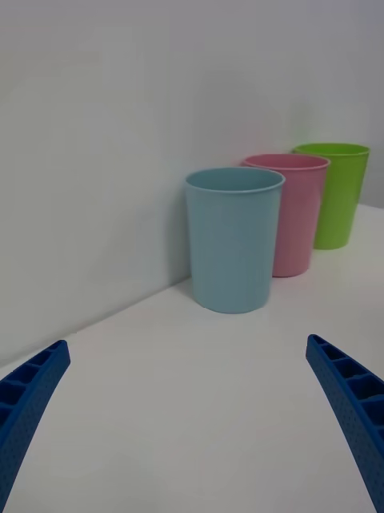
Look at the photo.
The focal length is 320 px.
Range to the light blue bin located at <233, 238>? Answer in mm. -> approx. 488 mm
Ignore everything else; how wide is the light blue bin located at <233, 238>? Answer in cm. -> approx. 14.5 cm
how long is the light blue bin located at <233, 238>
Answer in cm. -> approx. 26.8 cm
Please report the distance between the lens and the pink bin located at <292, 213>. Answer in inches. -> approx. 23.1 in
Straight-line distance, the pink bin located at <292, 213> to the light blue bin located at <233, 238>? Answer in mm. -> approx. 167 mm
